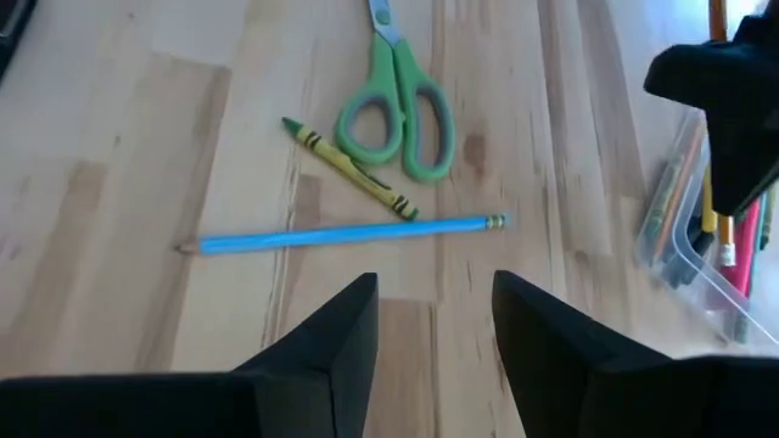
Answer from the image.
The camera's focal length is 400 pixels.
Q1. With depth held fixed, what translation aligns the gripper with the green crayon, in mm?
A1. 39 millimeters to the left, 2 millimeters up

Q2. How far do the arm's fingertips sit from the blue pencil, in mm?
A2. 110 millimeters

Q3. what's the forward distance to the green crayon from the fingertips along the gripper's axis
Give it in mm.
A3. 121 millimeters

